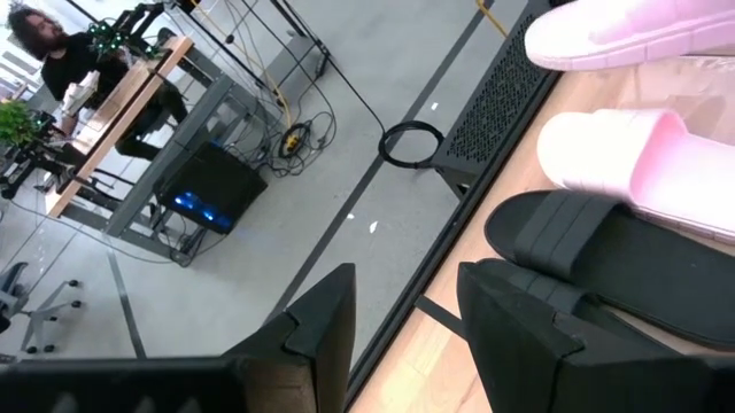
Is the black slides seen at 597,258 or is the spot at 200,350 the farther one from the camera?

the spot at 200,350

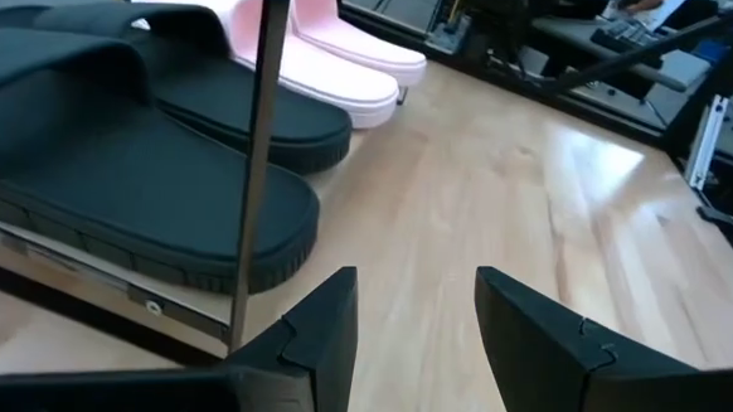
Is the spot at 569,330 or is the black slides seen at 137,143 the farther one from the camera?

the black slides seen at 137,143

